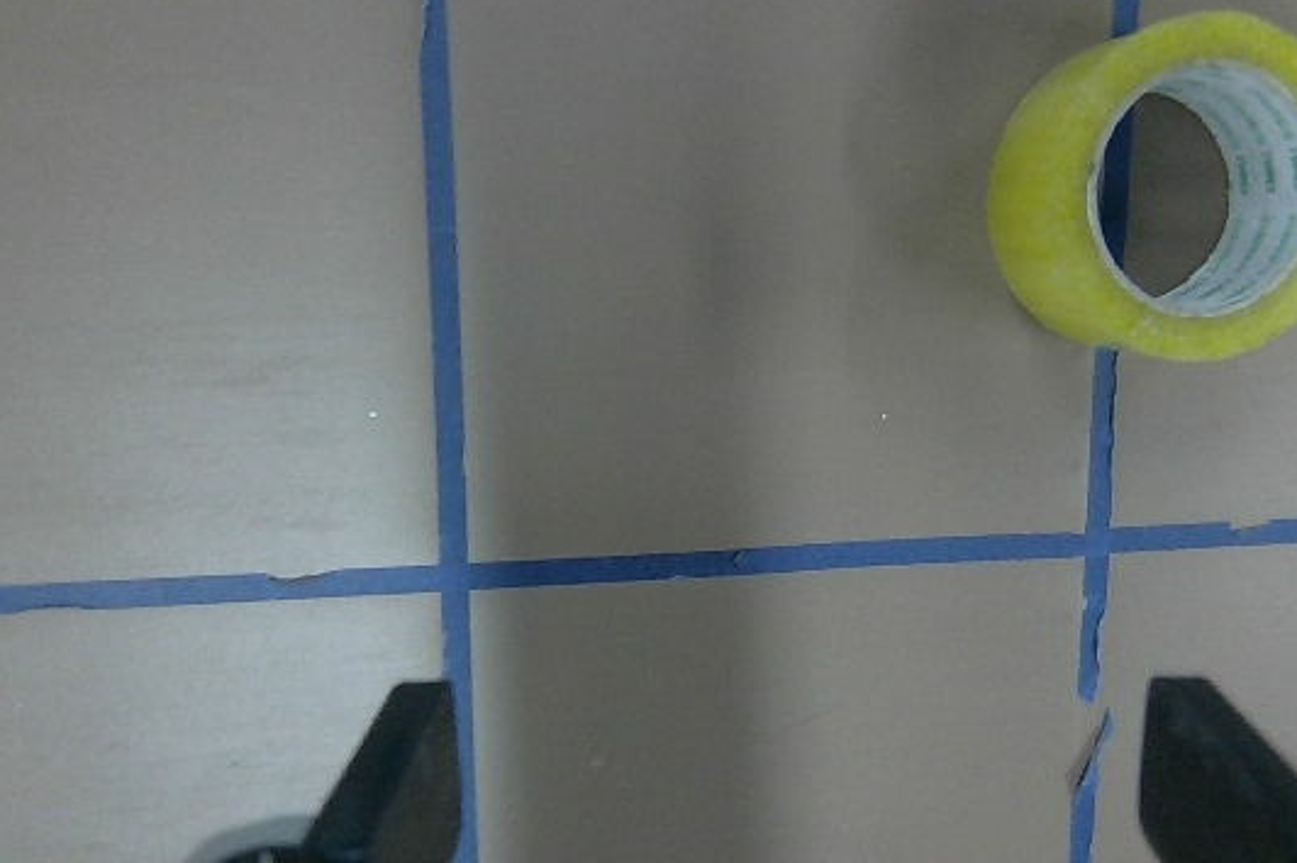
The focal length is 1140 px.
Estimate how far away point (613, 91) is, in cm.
37.3
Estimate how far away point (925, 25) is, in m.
0.382
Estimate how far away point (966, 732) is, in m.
0.425
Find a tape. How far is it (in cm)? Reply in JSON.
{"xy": [1276, 115], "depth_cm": 36.2}
